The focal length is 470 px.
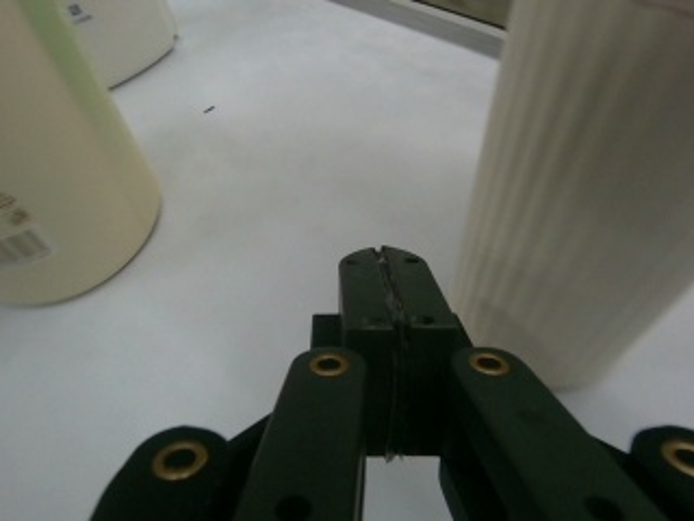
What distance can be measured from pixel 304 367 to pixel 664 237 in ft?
0.24

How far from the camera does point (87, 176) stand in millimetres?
148

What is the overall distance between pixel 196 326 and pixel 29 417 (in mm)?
58

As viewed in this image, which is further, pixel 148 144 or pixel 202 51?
pixel 202 51

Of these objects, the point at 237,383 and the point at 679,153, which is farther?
the point at 237,383

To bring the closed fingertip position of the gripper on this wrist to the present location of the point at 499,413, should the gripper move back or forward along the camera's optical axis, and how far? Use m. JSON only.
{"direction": "back", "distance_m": 0.052}

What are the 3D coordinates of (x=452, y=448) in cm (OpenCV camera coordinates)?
(1.7, 3.0, 7.4)

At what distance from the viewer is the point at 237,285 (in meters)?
0.17

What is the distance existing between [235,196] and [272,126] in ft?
0.15

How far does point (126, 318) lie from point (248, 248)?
0.05m

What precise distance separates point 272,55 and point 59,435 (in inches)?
8.09

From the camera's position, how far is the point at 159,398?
0.488ft

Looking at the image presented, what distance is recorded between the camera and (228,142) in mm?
217

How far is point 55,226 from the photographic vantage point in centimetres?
14.7

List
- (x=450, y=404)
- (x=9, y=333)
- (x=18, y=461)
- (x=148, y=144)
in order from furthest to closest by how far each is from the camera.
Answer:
(x=148, y=144) → (x=9, y=333) → (x=18, y=461) → (x=450, y=404)

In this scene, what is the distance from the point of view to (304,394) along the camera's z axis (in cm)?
6.4

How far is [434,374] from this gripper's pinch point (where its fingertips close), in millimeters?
37

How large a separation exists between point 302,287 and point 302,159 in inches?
2.59

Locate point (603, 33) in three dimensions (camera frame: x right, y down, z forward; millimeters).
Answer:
(39, -34, 71)

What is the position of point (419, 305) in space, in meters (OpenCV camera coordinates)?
(0.013, 0.008, 0.085)

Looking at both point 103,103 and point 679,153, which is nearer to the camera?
point 679,153

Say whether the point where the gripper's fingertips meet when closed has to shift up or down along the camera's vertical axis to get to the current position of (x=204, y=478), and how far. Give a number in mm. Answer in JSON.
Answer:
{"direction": "down", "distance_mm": 19}

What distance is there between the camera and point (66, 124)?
135mm

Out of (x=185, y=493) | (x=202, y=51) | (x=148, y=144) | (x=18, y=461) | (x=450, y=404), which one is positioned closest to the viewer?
(x=185, y=493)

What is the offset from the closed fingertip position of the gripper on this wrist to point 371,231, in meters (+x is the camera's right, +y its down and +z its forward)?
(0.003, -0.018, 0.069)

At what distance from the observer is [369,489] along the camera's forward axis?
0.13 metres

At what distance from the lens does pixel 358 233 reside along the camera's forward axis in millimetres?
181
